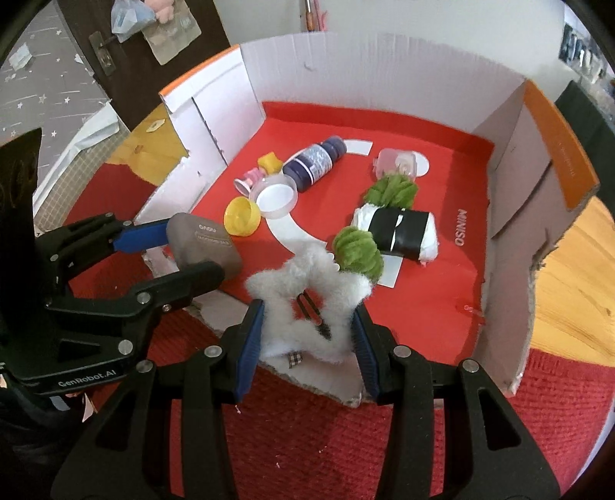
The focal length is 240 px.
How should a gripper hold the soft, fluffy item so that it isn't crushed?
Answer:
Gently, with light pressure.
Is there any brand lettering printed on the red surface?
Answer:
Yes, there is.
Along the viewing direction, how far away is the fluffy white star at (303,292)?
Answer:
0.125 m
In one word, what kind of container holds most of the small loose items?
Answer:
Box
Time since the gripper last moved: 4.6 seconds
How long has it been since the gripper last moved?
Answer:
The gripper last moved 4.6 seconds ago.
